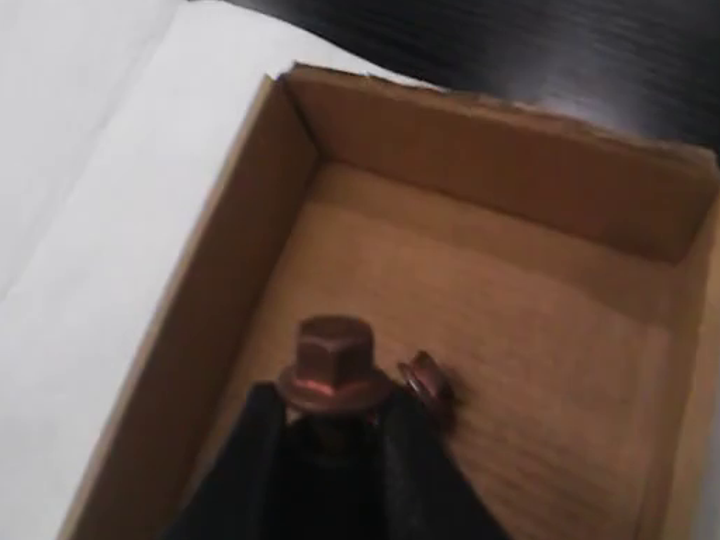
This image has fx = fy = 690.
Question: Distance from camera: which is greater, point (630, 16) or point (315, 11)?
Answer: point (315, 11)

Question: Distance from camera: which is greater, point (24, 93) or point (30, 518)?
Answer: point (24, 93)

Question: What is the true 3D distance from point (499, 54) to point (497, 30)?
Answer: 1.1 cm

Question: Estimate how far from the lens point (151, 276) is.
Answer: 27.6 cm

